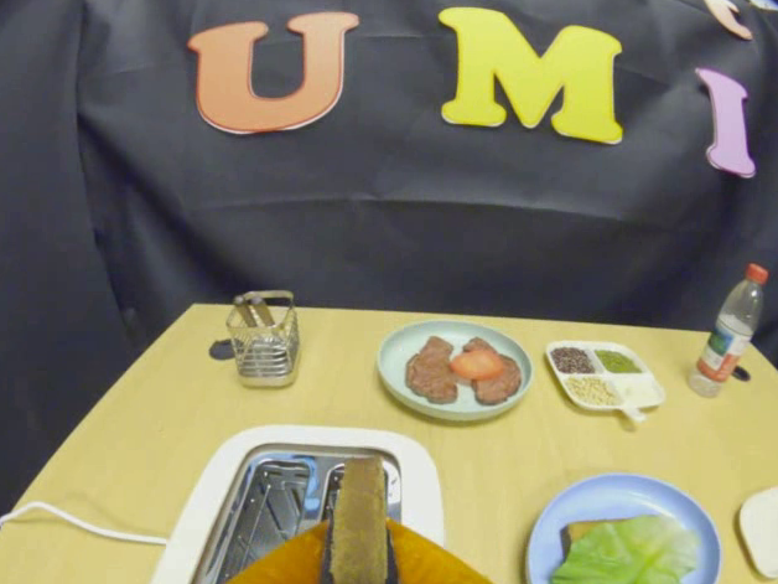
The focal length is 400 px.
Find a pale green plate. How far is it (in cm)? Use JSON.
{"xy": [399, 372], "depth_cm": 52.4}
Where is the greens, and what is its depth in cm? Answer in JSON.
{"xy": [625, 572], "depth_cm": 22.7}
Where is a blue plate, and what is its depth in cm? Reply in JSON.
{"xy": [625, 502], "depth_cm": 31.2}
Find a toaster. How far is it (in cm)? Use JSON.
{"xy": [216, 515], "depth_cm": 15.3}
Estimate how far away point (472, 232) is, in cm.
70.0
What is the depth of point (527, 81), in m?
0.53
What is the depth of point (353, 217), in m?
0.69
